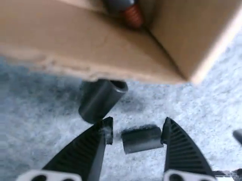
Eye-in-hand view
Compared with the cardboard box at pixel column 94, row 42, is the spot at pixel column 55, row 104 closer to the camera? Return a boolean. false
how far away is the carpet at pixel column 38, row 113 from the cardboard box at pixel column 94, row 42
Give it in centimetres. Looks like 8.6 cm.
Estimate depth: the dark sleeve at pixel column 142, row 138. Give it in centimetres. It's roughly 14.0 cm from the lens.
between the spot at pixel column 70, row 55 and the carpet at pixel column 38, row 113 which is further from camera The carpet at pixel column 38, row 113, I'd say.
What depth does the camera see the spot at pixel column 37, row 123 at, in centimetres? The spot at pixel column 37, row 123 sits about 12.8 cm away.
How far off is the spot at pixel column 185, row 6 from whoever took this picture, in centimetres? Approximately 6.2 cm.
